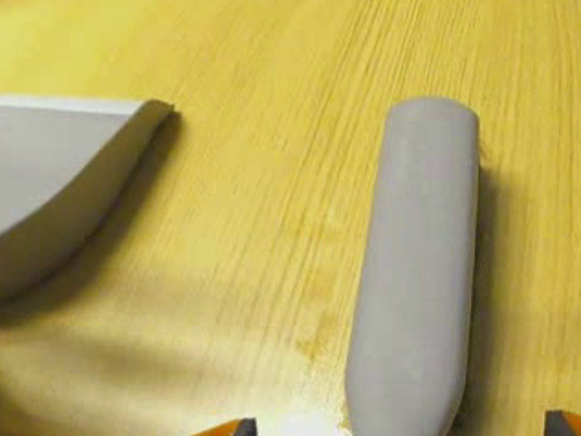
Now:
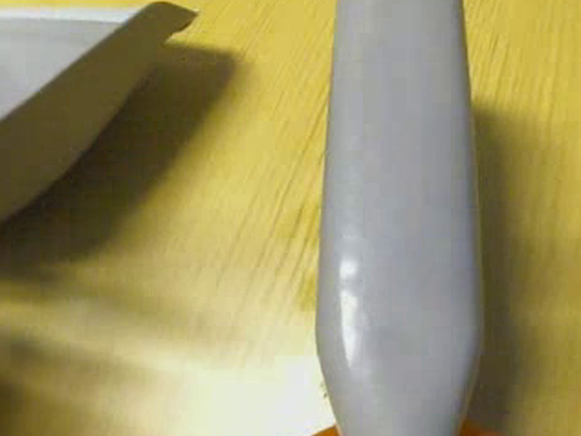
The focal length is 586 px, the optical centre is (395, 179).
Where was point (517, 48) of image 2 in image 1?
[482, 73]
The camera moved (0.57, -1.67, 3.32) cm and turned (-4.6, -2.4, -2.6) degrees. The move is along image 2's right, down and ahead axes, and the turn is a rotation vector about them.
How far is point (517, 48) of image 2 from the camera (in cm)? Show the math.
Same point in image 1: (482, 73)
Lens distortion: too large to triangulate
Depth by eye ~ 26.4 cm
